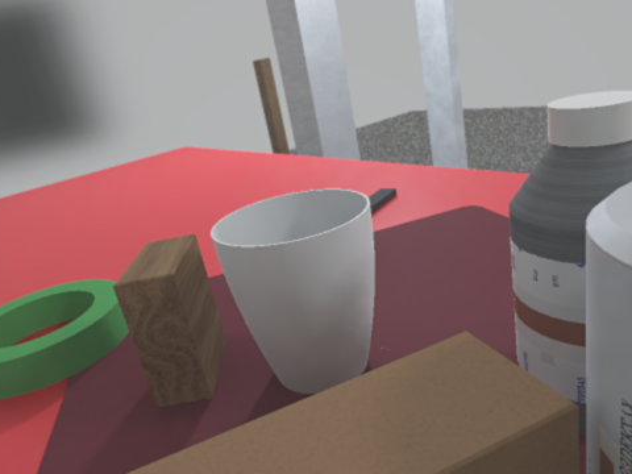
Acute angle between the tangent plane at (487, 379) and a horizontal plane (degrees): 0 degrees
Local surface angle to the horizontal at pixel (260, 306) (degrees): 83 degrees
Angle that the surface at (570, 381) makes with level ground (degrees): 90 degrees
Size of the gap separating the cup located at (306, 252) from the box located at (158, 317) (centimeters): 2.1 centimetres
